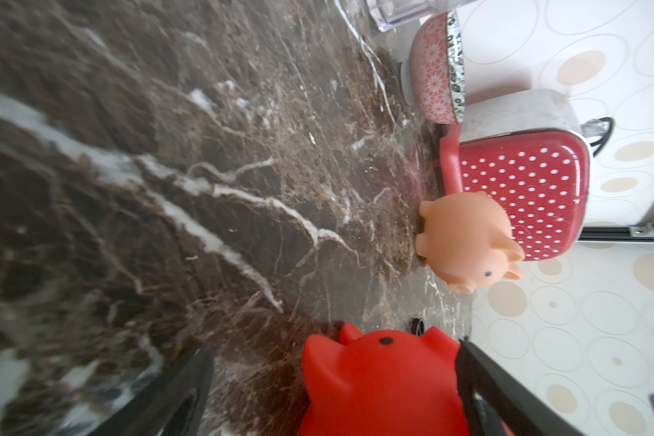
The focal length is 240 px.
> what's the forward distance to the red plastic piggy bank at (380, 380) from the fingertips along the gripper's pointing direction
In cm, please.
0.7cm.
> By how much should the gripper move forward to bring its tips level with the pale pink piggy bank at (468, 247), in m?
0.171m.
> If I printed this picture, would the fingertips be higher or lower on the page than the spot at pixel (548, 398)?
Higher.
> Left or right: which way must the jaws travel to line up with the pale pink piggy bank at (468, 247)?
Right.
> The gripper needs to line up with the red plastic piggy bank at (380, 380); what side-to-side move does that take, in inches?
Right: 0.9in.
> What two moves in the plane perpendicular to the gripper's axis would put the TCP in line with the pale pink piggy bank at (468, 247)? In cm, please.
Right: 15.4cm, down: 6.6cm.
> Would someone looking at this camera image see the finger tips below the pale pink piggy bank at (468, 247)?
Yes.
